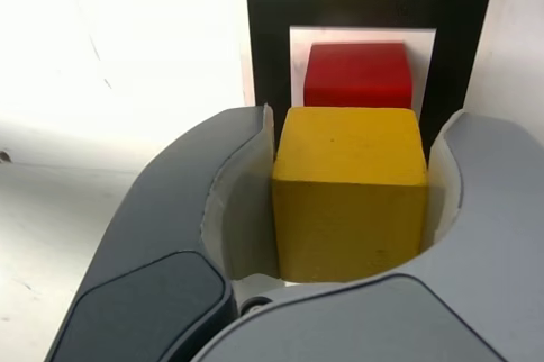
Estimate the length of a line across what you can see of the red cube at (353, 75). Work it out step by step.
True span: about 4.0 cm
Endpoints: (306, 75), (411, 75)
Span in the image = 411 - 306 = 105 px
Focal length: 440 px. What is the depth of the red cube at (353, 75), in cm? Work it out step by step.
Depth = focal length * true span / span in the image = 440 * 4.0 / 105 = 16.8 cm
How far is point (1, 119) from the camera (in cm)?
25.2
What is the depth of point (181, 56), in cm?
20.8
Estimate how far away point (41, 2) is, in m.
0.20
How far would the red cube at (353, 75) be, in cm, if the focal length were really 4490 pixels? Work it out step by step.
Depth = focal length * true span / span in the image = 4490 * 4.0 / 105 = 171.0 cm
